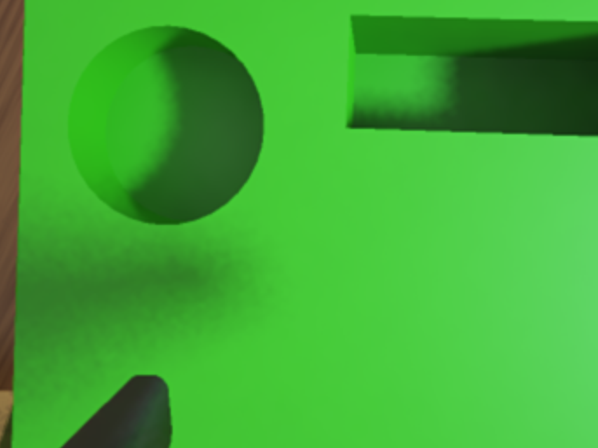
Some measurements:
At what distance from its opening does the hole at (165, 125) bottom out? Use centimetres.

~2.5 cm.

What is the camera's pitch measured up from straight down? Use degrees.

~6°.

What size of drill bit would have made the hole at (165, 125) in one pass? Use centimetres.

~4.7 cm.

